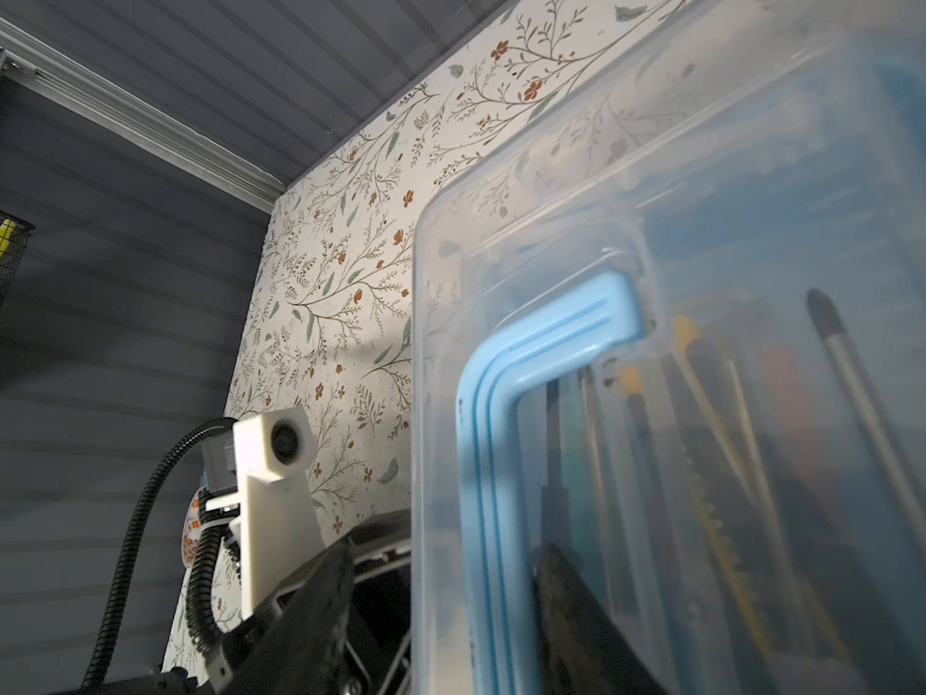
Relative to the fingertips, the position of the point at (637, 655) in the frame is lower.
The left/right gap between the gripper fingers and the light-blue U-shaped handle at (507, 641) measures 0.016 m to the right.
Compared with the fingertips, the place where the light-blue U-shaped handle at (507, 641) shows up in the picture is lower.
